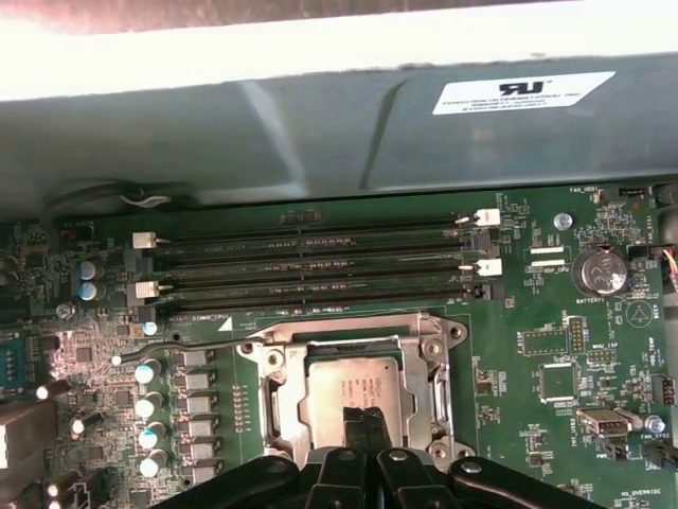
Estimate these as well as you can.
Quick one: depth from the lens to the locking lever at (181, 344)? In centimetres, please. About 18.7 centimeters from the camera.
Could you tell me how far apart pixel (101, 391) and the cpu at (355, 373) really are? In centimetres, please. It's about 11.6 centimeters.
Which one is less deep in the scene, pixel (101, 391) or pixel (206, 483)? That would be pixel (206, 483).
